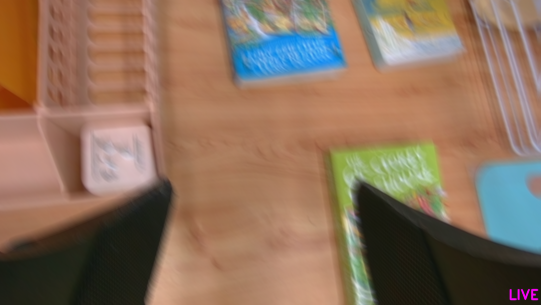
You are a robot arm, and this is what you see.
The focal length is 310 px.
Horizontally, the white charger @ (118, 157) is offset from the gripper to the left.
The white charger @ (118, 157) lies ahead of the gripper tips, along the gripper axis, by 8.0 cm.
